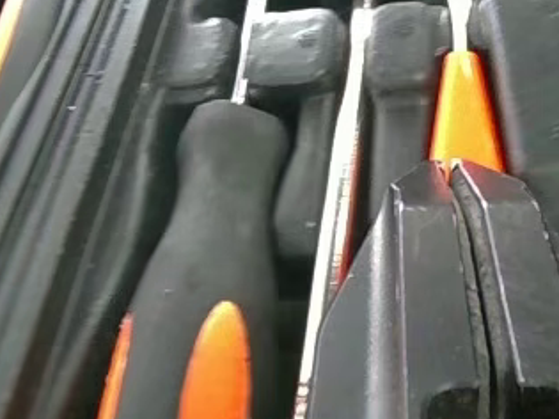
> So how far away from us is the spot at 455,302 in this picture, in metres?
0.063 metres
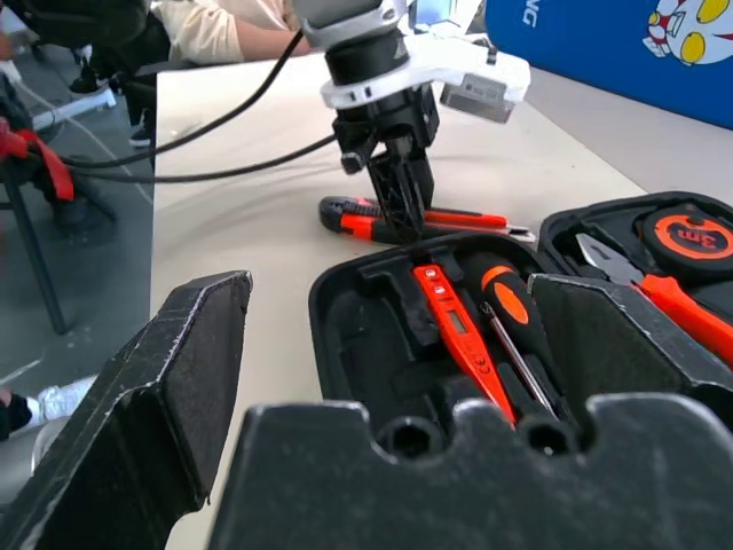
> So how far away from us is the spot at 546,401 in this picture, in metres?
0.211 metres
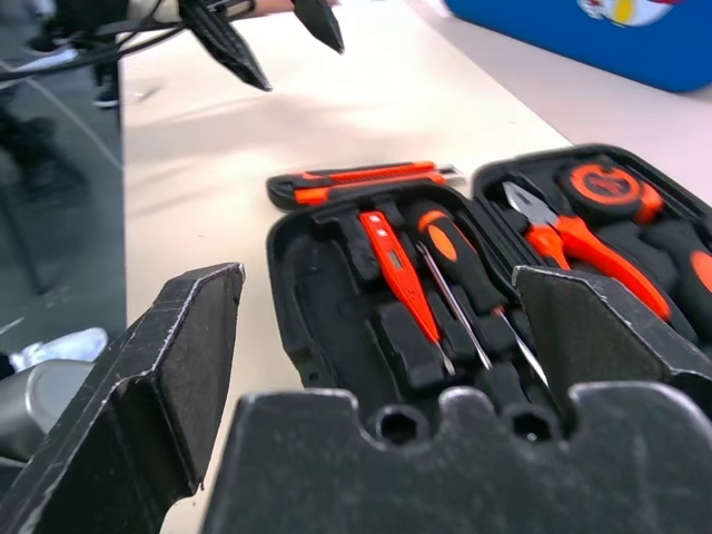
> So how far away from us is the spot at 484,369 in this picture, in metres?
0.229 metres
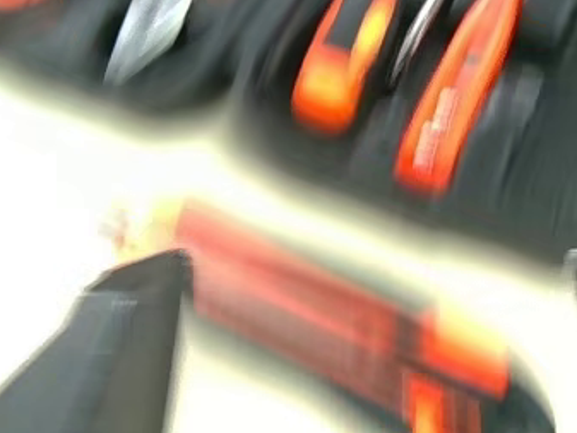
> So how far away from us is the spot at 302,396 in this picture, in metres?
0.179 metres
